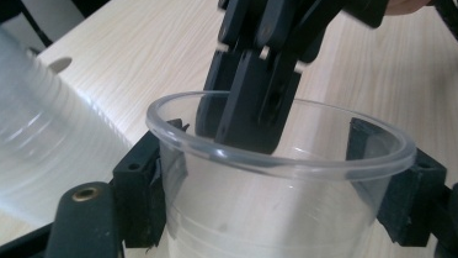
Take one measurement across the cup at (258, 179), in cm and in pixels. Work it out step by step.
Actual size ~ 5.8 cm
Opposite edges: (163, 179), (388, 179)
Size in the image = 388 - 163 = 225 px
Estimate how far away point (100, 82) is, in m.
0.350
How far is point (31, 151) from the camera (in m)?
0.119
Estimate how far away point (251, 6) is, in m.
0.126
